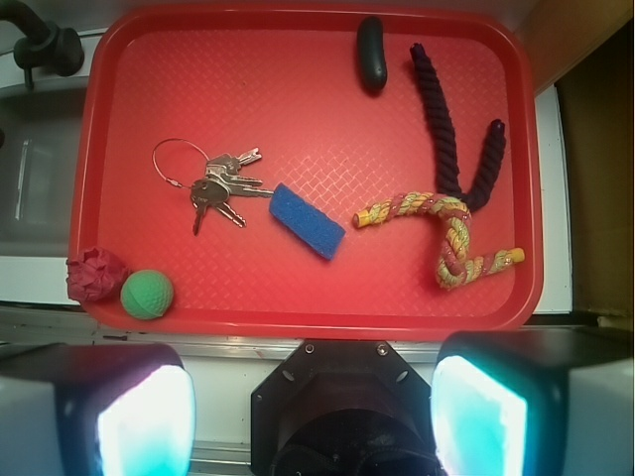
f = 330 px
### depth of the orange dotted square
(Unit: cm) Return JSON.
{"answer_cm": null}

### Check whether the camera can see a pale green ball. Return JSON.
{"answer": true}

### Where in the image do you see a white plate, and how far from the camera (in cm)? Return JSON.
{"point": null, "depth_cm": null}

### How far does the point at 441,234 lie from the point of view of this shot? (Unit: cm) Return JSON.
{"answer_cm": 28.9}

